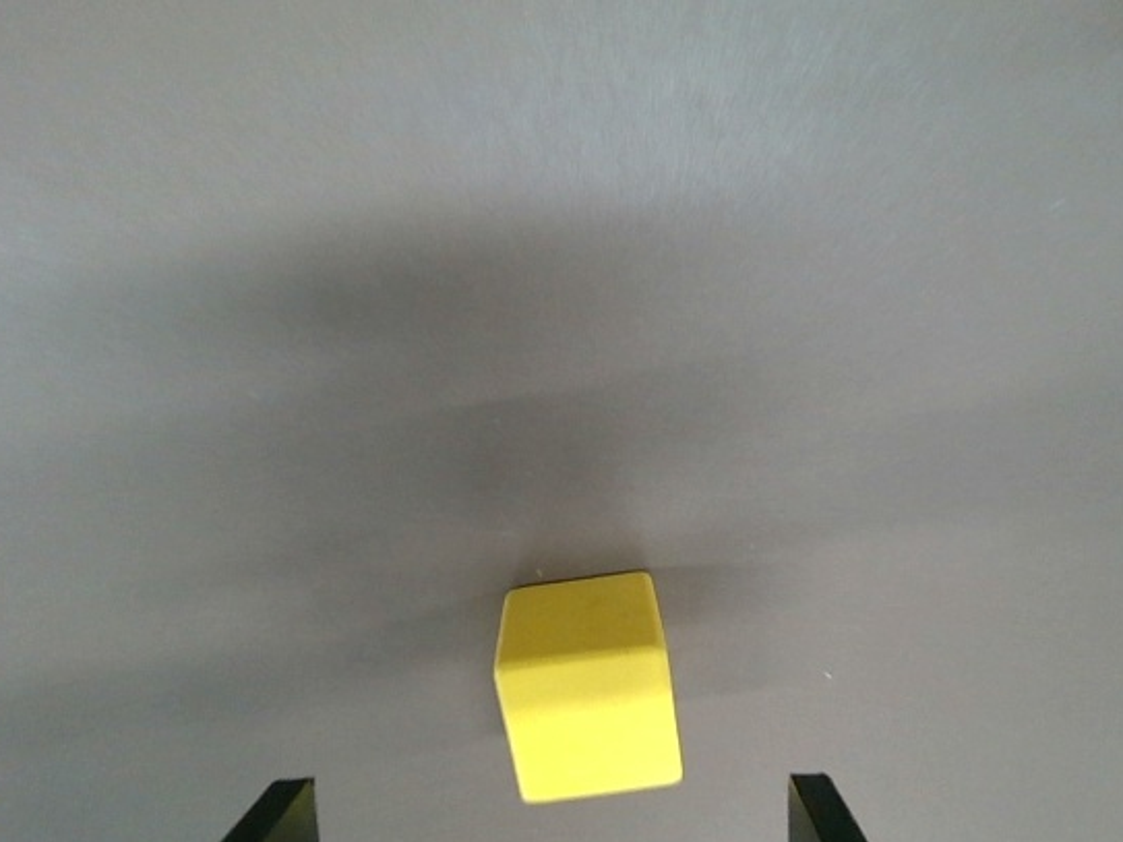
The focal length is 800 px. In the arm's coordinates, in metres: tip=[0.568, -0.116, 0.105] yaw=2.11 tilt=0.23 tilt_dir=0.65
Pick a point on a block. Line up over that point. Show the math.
Block: pixel (586, 685)
Spot straight below the gripper: (561, 562)
Offset right in the picture: about 0.007 m
Offset up in the picture: about -0.017 m
Picture right, in the arm's axes = (cos(yaw), sin(yaw)) = (cos(2.11), sin(2.11)) = (-0.513, 0.858)
Picture up, in the arm's axes = (-sin(yaw), cos(yaw)) = (-0.858, -0.513)
Move = offset right * picture right + offset up * picture up = 0.007 * (-0.513, 0.858) + (-0.017) * (-0.858, -0.513) = (0.011, 0.015) m
New position = tip + move = (0.568, -0.116) + (0.011, 0.015) = (0.579, -0.101) m
Distance to move = sqrt(0.011^2 + 0.015^2) = 0.019 m
Lined up to begin with (within 0.02 m)? 0.019 < 0.02, so yes
